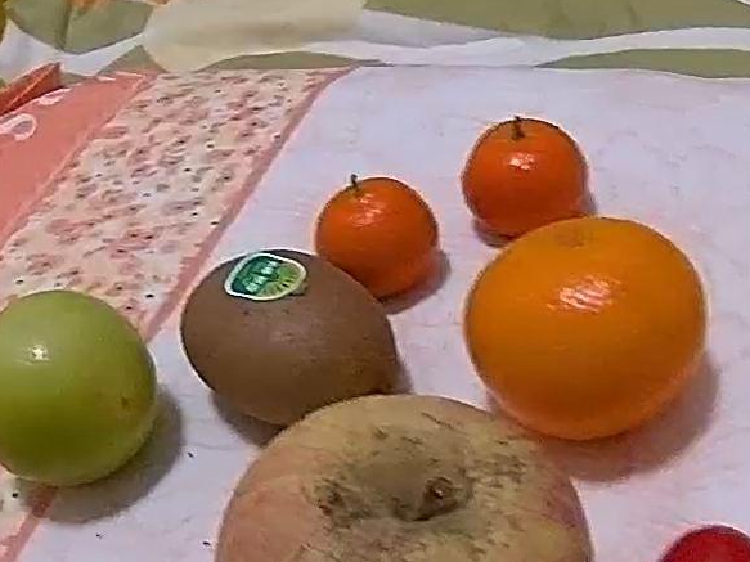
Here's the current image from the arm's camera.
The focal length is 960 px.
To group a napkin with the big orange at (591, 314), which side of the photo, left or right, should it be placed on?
Right
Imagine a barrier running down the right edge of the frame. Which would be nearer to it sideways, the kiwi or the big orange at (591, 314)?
The big orange
